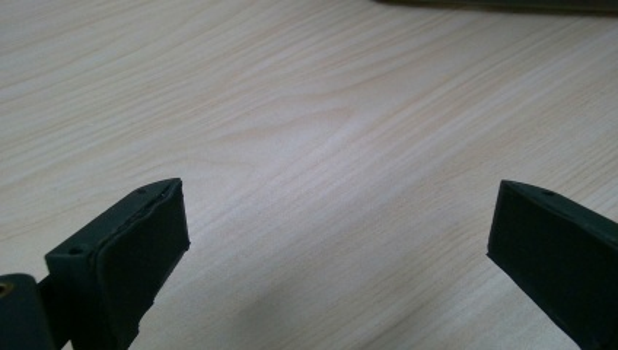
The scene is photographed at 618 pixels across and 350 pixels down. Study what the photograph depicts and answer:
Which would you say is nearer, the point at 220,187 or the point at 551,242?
the point at 551,242

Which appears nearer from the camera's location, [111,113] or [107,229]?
[107,229]

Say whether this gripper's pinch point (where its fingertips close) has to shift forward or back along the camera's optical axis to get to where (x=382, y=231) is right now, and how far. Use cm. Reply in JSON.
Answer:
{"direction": "forward", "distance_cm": 1.8}

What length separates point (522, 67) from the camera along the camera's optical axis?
0.567ft

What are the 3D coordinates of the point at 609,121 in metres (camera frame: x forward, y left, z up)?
(0.152, -0.145, 0.026)

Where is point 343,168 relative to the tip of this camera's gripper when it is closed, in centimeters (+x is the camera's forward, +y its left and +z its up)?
(3.4, -0.6, 1.1)

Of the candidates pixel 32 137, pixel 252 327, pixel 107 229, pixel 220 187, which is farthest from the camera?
pixel 32 137

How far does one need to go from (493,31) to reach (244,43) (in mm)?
152

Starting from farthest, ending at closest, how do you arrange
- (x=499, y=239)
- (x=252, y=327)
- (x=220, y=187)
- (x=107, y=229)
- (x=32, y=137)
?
1. (x=32, y=137)
2. (x=220, y=187)
3. (x=252, y=327)
4. (x=499, y=239)
5. (x=107, y=229)

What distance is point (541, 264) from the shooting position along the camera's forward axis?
0.238 feet

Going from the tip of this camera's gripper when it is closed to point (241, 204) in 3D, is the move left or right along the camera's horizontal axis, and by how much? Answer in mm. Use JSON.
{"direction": "left", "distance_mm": 40}

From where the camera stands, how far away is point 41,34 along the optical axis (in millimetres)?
214

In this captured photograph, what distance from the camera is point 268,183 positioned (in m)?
0.146

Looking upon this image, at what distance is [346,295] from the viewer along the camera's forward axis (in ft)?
0.395

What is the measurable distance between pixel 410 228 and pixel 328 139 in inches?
2.24

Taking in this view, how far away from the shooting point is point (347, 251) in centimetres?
12.9

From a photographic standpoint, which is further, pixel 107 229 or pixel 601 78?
pixel 601 78

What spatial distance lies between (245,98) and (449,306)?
0.452ft

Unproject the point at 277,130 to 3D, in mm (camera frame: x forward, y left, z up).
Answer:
(161, 16, 23)

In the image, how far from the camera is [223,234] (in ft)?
0.443

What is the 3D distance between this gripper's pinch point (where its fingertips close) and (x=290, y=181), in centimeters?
3.7

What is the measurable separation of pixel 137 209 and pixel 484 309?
0.391ft

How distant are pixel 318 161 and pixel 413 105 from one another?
5.9cm

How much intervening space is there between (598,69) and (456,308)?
0.511ft

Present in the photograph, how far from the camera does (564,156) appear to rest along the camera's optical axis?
14.4 centimetres

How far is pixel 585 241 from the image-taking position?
2.46 inches

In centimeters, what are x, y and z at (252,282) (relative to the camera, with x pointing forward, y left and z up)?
(12.5, 2.2, -4.2)
